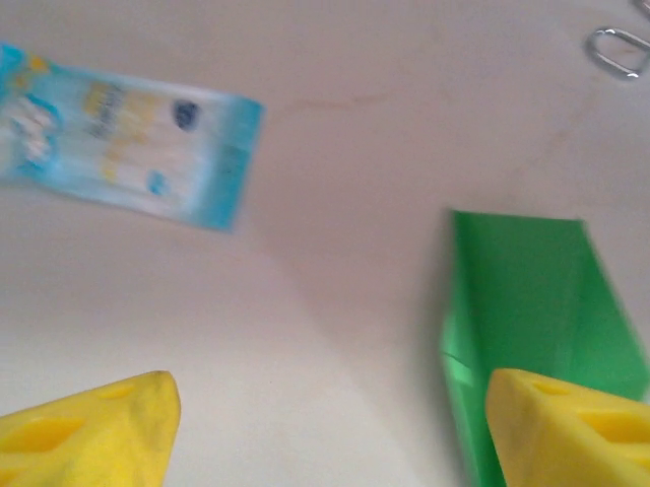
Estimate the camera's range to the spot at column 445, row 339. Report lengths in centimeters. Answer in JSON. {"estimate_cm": 21.2}
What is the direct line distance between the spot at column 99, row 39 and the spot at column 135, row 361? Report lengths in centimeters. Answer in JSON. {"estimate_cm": 23.1}
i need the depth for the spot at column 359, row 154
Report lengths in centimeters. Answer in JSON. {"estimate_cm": 26.6}
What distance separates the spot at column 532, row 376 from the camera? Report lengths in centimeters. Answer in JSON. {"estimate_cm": 8.5}
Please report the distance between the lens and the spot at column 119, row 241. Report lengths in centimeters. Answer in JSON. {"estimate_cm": 24.5}
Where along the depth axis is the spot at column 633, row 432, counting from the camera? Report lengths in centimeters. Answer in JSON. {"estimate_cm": 6.9}
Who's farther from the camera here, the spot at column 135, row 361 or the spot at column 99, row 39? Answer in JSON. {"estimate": "spot at column 99, row 39"}
